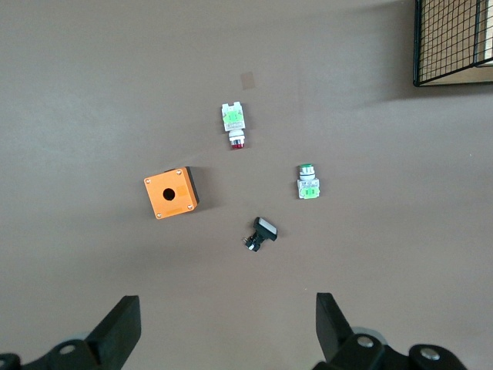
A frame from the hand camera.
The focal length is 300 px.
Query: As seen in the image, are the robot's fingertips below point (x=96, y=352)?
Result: no
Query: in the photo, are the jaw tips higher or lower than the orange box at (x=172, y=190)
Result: lower
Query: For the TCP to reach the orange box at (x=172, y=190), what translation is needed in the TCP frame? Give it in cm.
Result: left by 12.8 centimetres / up by 2.5 centimetres / forward by 37.5 centimetres
